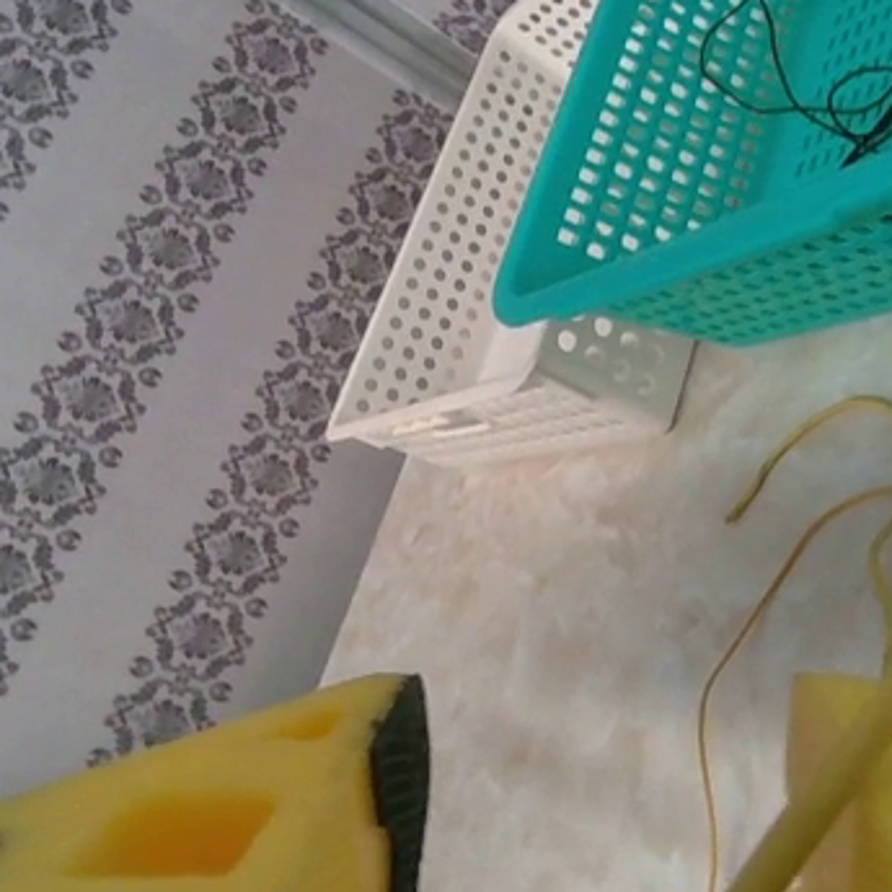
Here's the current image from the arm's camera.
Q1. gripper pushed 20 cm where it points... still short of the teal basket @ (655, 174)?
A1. yes

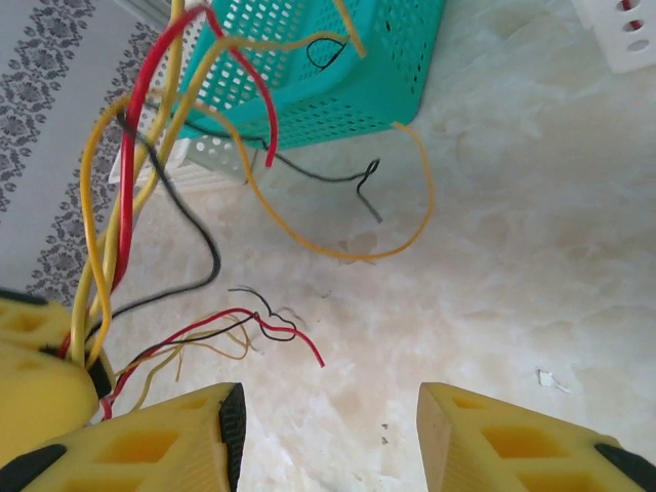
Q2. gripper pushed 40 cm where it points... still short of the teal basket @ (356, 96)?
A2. no

